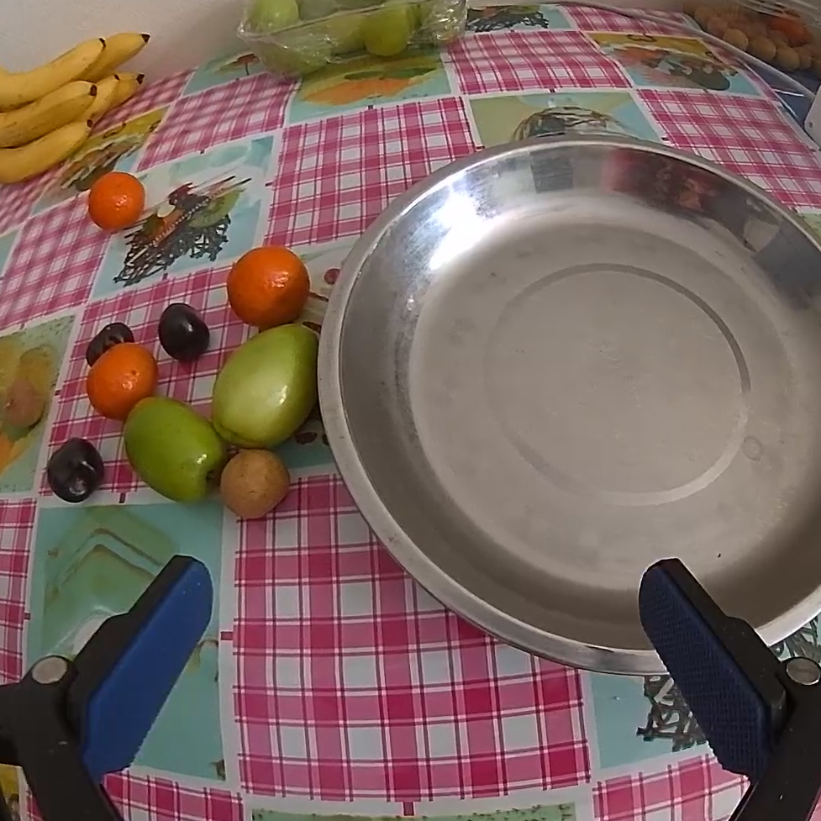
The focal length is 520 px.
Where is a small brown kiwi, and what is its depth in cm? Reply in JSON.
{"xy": [255, 481], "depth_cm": 17.5}
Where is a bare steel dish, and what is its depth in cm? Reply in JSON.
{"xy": [591, 360], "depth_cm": 20.4}
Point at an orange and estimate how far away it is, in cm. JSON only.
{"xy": [269, 280], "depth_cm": 20.7}
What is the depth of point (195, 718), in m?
0.16
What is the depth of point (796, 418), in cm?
17.7
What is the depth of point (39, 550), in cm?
19.5
